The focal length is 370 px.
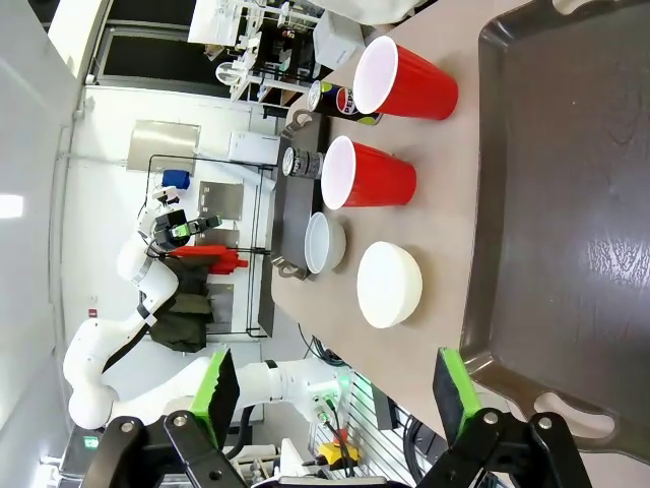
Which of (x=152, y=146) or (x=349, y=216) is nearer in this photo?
(x=349, y=216)

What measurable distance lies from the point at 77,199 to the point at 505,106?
4350 millimetres

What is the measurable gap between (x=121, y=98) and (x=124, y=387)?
3.634 m

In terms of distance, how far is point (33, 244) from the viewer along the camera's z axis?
108.85 inches

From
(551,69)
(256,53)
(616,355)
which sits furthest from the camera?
(256,53)

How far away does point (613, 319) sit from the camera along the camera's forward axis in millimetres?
229

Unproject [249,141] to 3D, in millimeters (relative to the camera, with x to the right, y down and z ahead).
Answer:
(-954, -1310, 4158)

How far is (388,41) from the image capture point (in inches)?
14.62

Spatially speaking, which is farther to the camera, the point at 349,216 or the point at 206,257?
the point at 206,257

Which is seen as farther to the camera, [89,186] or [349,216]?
[89,186]

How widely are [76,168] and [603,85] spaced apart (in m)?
4.486

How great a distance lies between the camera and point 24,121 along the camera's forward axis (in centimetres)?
229.0

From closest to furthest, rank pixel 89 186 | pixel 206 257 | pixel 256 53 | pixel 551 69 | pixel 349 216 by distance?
pixel 551 69 → pixel 349 216 → pixel 256 53 → pixel 89 186 → pixel 206 257

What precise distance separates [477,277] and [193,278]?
4.379 m

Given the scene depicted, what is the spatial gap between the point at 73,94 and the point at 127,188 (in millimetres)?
1317

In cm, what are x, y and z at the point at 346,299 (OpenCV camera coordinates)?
(3.0, 8.4, 65.6)

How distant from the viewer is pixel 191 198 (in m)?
4.080

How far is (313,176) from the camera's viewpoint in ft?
2.133

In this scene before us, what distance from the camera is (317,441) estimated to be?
101.7 cm

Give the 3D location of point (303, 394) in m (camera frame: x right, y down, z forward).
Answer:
(-0.071, 0.377, 0.927)

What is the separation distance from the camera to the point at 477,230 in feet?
1.139

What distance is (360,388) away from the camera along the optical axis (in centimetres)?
86.4

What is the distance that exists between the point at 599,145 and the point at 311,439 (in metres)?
1.107
